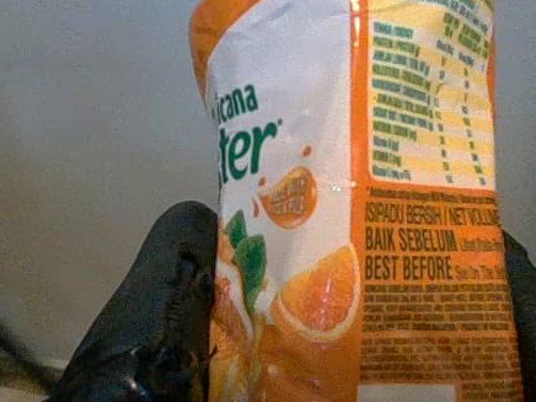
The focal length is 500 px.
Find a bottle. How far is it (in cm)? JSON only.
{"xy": [365, 365], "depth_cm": 6.1}
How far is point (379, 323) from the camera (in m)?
0.061
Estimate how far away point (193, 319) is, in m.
0.068
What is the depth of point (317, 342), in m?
0.062
